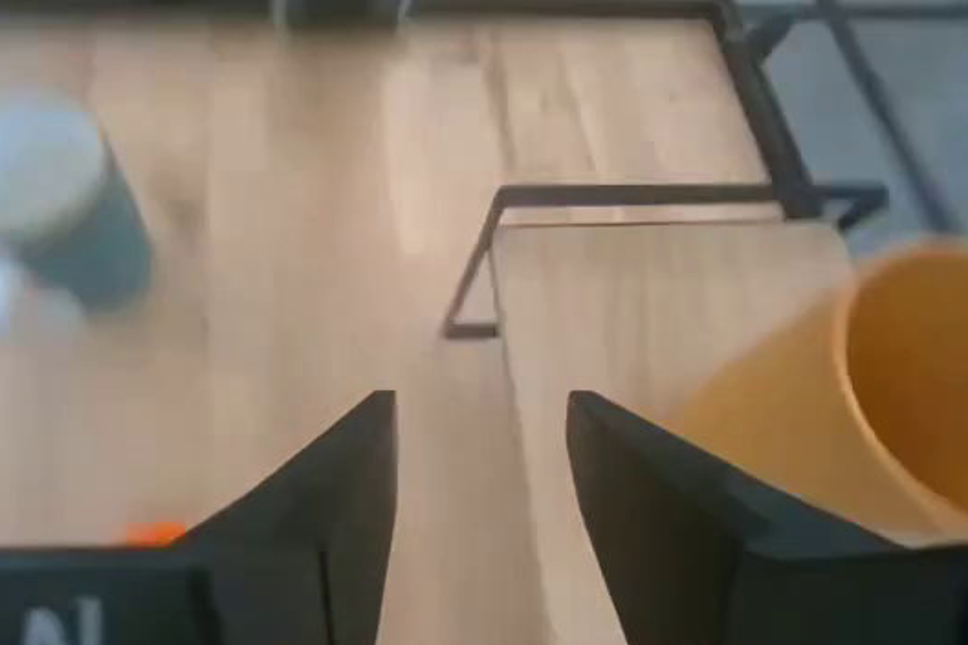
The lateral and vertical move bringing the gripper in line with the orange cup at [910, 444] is 6 in right and 2 in down.
